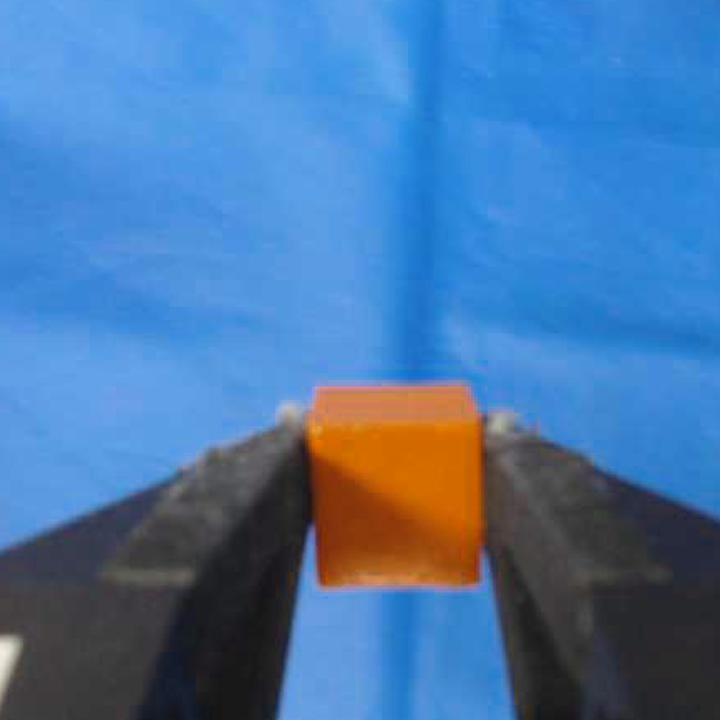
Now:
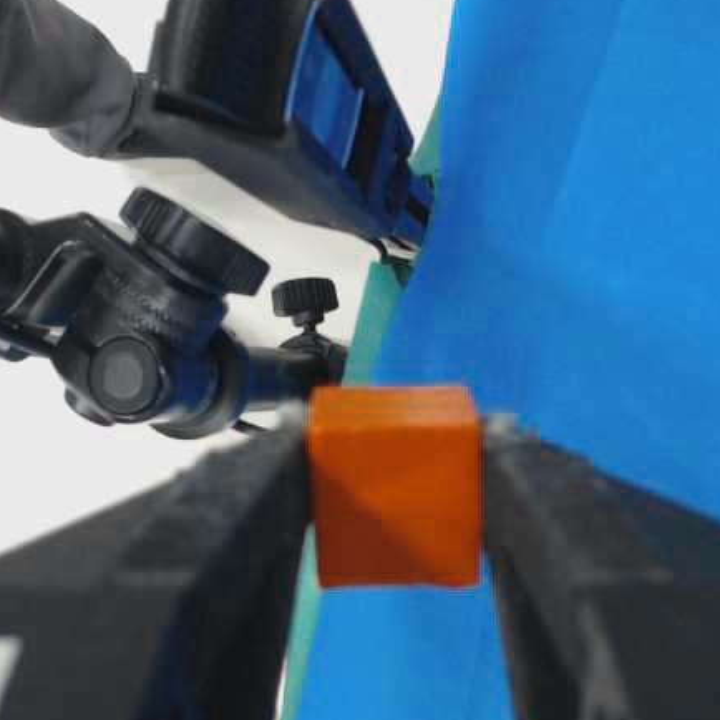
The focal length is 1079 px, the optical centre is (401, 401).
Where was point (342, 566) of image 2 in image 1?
moved
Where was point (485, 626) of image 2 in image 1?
out of view
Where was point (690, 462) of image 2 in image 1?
[129, 279]
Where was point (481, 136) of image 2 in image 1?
out of view
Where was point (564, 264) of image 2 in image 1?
out of view
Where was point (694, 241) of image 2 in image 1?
[88, 36]
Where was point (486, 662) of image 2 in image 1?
out of view
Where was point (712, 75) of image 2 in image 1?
out of view
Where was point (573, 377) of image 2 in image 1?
out of view
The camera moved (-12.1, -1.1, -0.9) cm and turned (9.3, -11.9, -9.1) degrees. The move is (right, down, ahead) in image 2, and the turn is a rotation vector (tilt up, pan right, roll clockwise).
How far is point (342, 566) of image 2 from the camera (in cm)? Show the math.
Match in image 1: it moved, so can't triangulate
Depth ≈ 15.5 cm
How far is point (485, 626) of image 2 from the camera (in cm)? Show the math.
Match in image 1: out of view, so can't triangulate
Depth ≈ 42.0 cm
